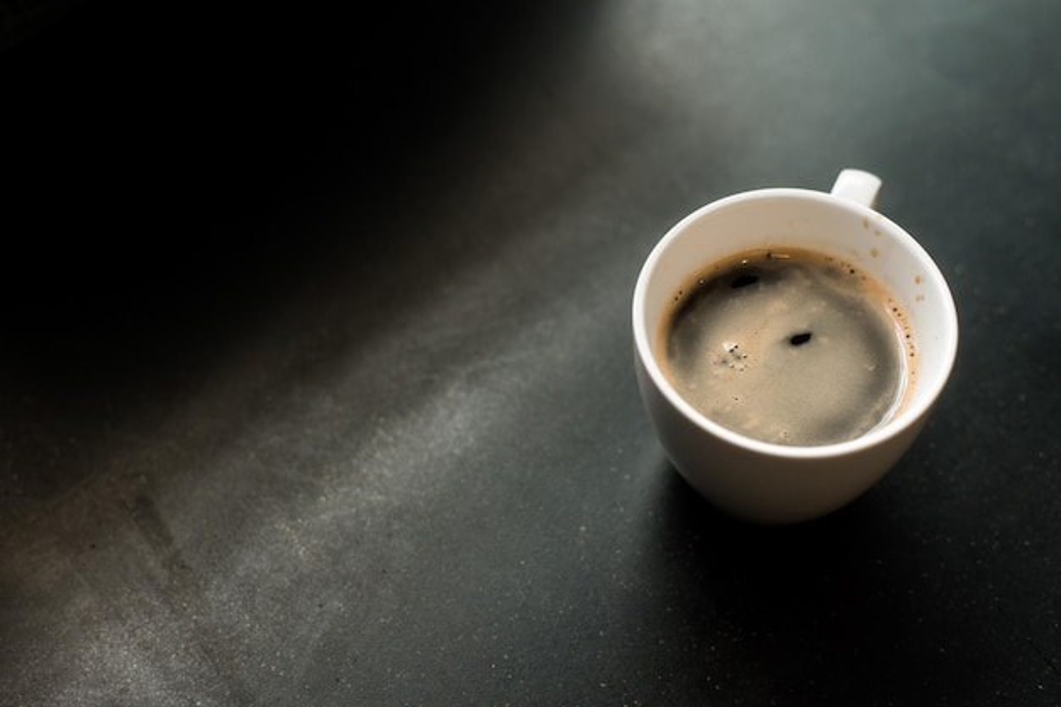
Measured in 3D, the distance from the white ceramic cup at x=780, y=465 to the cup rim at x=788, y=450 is 0.5 centimetres.
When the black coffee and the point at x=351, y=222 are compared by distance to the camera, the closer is the black coffee.
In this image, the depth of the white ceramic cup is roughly 41.7 centimetres.
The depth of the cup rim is 41.6 centimetres.
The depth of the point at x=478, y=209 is 55.2 centimetres.
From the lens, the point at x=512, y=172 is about 56.2 centimetres away.
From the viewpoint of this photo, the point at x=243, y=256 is 54.5 centimetres away.
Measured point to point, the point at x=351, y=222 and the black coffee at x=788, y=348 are 16.2 centimetres apart.
